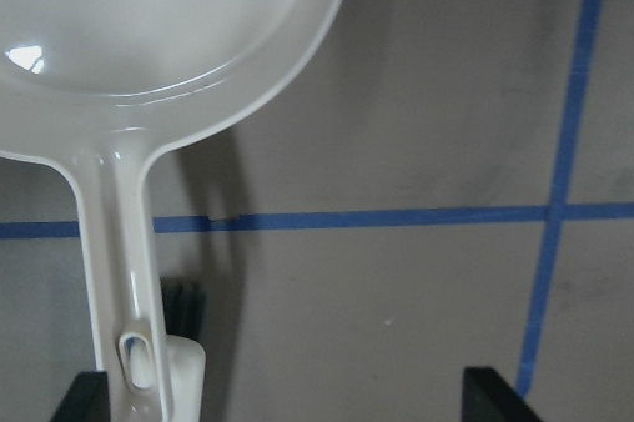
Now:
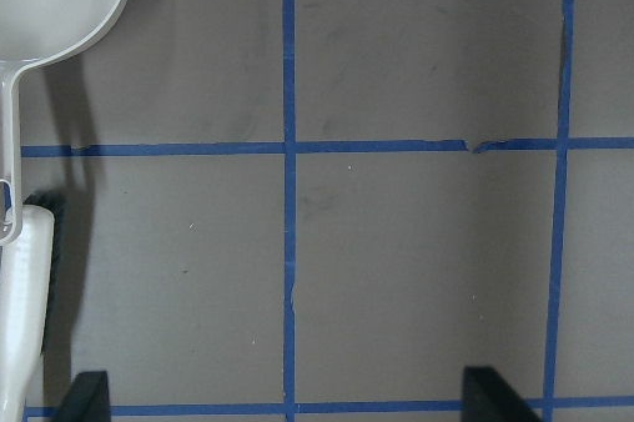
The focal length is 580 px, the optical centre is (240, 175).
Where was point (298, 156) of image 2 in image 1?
[567, 225]
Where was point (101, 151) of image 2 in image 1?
[257, 223]
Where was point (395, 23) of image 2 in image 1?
out of view
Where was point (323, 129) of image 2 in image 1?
[614, 185]
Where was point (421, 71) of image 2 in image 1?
out of view
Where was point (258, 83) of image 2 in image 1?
[520, 115]
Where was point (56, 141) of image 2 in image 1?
[187, 211]
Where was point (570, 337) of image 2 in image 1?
out of view
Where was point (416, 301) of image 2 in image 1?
out of view
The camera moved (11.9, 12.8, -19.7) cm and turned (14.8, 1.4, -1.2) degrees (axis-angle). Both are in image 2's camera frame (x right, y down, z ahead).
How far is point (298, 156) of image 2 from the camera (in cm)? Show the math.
Match in image 1: (567, 225)
Lens distortion: small
Without the rotation = (567, 225) rotated by (-14.8, -1.4, 1.2) degrees = (564, 388)
Parallax in x = 564 - 298 = 266 px
Pixels from centre = 564 - 240 = 324 px
Depth = (focal length * move right - pixels from centre * move ahead) / parallax = (580 * 11.9 - 324 * (-19.7)) / 266 = (6902 - (-6382.8)) / 266 = 13284.8 / 266 = 49.9 cm
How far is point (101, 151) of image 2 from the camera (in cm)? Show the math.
Match in image 1: (257, 223)
Lens distortion: small
Without the rotation = (257, 223) rotated by (-14.8, -1.4, 1.2) degrees = (241, 381)
Parallax in y = 381 - 151 = 230 px
Pixels from centre = 381 - 175 = 206 px
Depth = (focal length * move down - pixels from centre * move ahead) / parallax = (580 * 12.8 - 206 * (-19.7)) / 230 = (7424 - (-4058.2)) / 230 = 11482.2 / 230 = 49.9 cm
